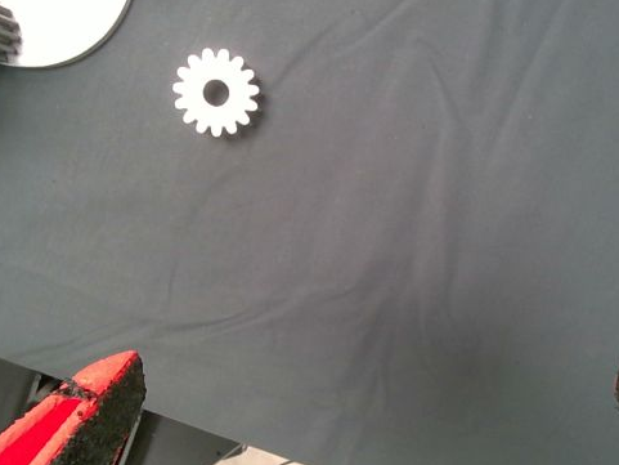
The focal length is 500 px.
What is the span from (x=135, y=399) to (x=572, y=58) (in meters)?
0.36

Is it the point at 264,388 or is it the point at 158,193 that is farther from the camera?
the point at 264,388

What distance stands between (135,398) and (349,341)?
0.28 metres

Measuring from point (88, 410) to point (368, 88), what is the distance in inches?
11.67

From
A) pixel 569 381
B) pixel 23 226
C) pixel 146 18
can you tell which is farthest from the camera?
pixel 569 381

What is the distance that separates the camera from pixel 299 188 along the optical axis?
34.7 centimetres

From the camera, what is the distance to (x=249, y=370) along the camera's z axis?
1.218 feet

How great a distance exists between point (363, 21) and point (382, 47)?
0.02m

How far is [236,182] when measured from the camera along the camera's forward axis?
0.35 metres

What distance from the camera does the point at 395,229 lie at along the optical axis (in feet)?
1.16

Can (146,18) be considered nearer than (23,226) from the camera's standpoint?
Yes

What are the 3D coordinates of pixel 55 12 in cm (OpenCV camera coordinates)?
(-15.7, -13.7, 31.6)

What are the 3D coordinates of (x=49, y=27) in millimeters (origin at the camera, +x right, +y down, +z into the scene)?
(-162, -128, 318)

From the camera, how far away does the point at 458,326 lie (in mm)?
367

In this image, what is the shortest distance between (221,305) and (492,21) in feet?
0.90

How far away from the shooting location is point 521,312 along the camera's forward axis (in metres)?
0.36

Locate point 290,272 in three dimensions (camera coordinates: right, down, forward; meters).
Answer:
(-0.013, 0.029, 0.357)

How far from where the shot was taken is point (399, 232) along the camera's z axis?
35.4 centimetres

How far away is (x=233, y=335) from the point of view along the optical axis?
1.200 ft

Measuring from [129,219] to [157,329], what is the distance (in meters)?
0.08

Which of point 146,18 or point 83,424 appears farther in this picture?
point 146,18

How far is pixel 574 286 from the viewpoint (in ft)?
1.19

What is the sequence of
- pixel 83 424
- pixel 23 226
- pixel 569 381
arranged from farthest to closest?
1. pixel 569 381
2. pixel 23 226
3. pixel 83 424
